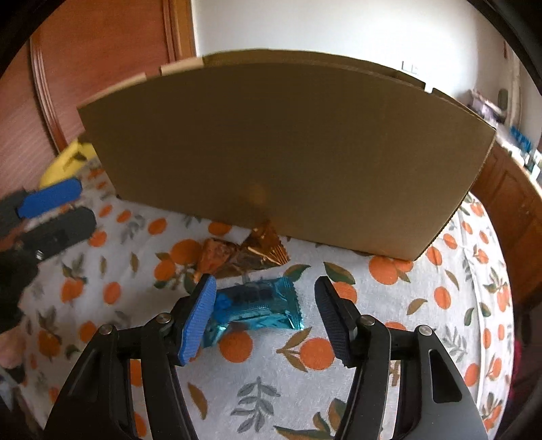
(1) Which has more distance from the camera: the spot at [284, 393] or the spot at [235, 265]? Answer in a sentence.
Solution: The spot at [235, 265] is further away.
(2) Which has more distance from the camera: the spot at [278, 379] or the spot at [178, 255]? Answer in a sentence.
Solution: The spot at [178, 255] is further away.
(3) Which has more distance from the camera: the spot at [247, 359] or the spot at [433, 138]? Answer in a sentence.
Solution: The spot at [247, 359] is further away.
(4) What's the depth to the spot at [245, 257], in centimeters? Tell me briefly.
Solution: Roughly 12.5 cm from the viewpoint.
